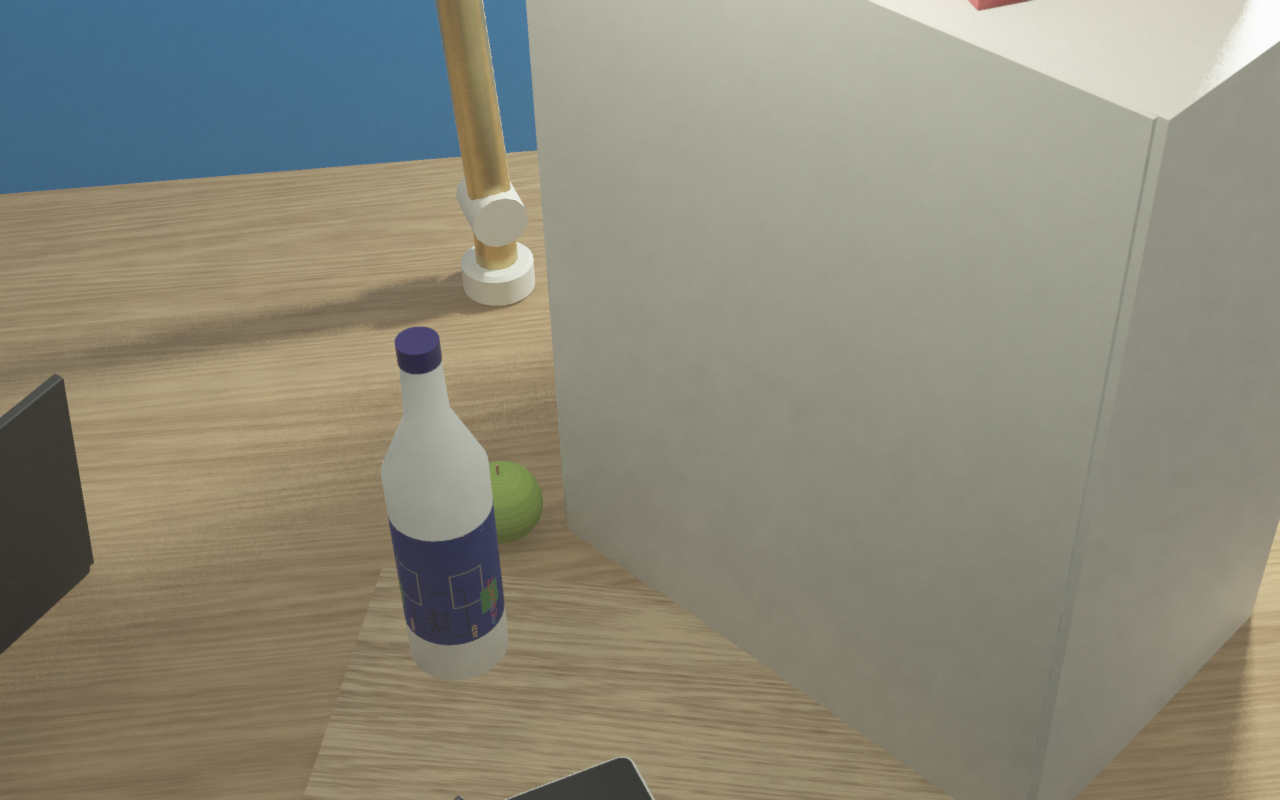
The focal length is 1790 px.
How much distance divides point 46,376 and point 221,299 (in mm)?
180

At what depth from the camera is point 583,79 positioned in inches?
45.50

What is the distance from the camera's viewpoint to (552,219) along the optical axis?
126.3 centimetres

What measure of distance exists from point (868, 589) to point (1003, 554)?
0.467ft

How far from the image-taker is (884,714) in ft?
4.16

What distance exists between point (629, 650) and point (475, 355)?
391 mm

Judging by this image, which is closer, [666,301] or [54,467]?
[666,301]

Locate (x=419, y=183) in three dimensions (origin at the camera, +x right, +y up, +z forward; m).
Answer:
(-0.230, 0.226, 1.864)

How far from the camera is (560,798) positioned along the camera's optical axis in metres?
1.26

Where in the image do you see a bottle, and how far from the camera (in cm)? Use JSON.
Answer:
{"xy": [442, 523], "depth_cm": 124.3}

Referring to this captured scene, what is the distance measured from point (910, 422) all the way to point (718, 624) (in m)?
0.34

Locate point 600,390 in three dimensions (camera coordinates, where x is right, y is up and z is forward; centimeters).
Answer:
(-2.9, 0.7, 133.0)

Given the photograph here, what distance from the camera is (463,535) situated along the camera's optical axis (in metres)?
1.26

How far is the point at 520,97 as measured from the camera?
6.106ft

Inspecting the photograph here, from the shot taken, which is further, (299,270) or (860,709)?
(299,270)

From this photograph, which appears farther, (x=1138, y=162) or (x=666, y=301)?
(x=666, y=301)

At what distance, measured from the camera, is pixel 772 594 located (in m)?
1.30

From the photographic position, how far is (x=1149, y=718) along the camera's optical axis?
1.30m
